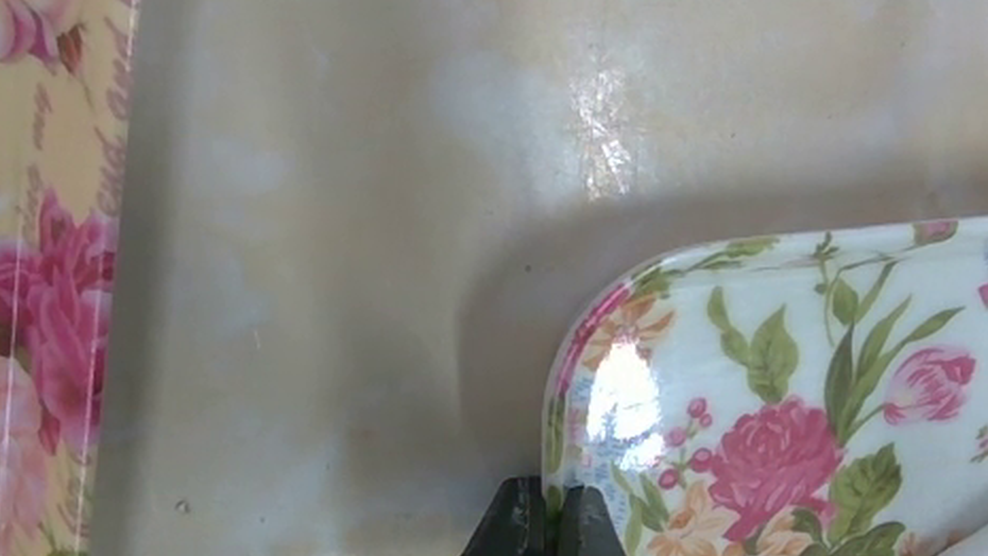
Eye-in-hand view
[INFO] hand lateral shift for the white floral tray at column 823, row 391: 4.8 centimetres right
